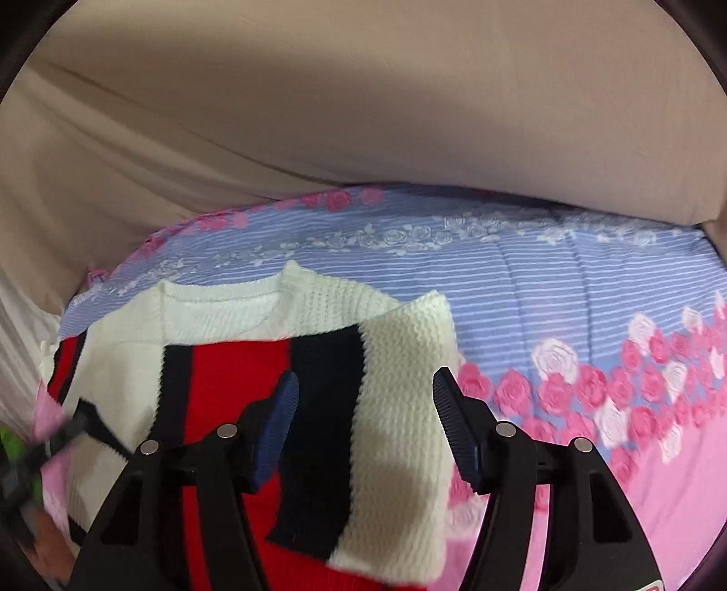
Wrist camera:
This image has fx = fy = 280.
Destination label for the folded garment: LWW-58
(1) Estimate depth: the bedsheet at pixel (x=568, y=291). Answer in inches.
Solution: 7.9 inches
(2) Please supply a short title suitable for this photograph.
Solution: Folding a Garment on Floral Bedding
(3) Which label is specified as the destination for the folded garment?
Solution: LWW-58
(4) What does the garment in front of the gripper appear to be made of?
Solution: Knitted fabric
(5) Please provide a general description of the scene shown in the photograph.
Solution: A white knitted garment with red and black panels lies partly folded on a blue and pink bedsheet patterned with roses. A plain beige surface rises behind it, and the dark jaws of a gripper extend into view from below.
(6) Compute the norm of the vector from the surface at (x=252, y=437) to the surface at (x=336, y=524). Answer in inches.
Solution: 4.8 inches
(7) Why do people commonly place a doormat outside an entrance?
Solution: A doormat allows people to wipe dirt and moisture from their shoes before they go inside.
